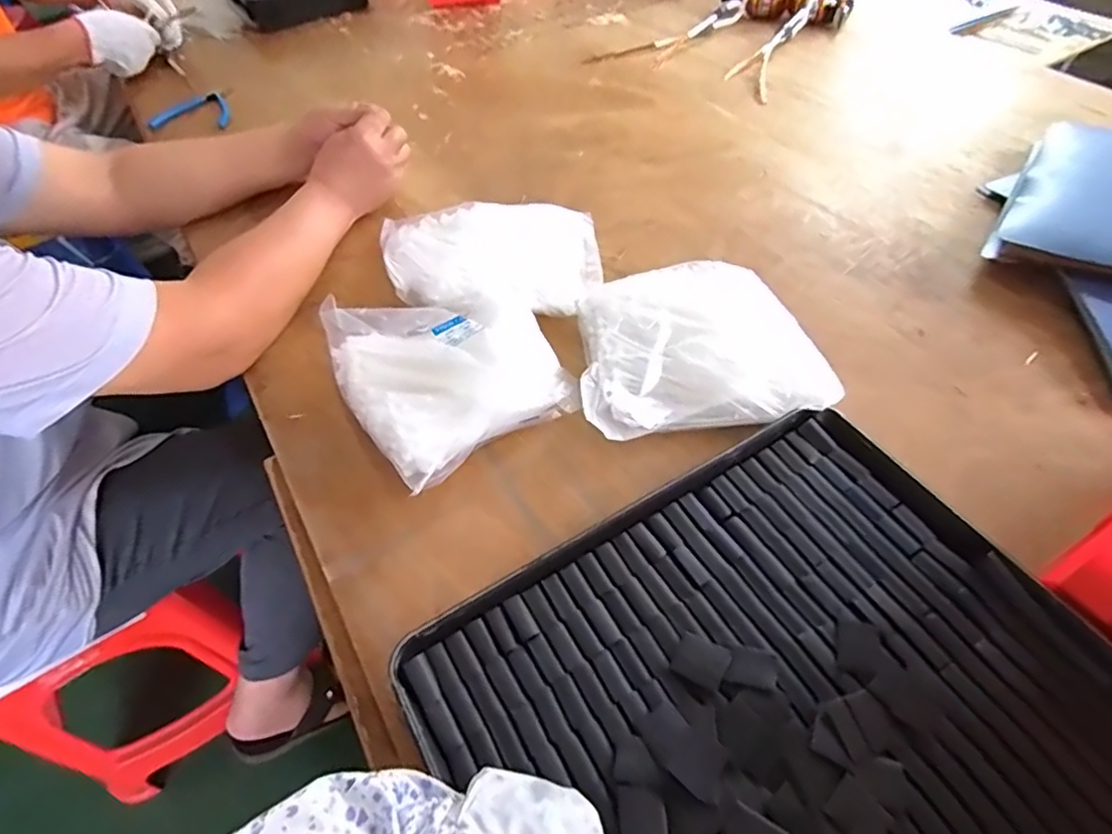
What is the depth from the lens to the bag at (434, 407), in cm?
55.1
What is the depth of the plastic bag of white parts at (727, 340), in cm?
54.6
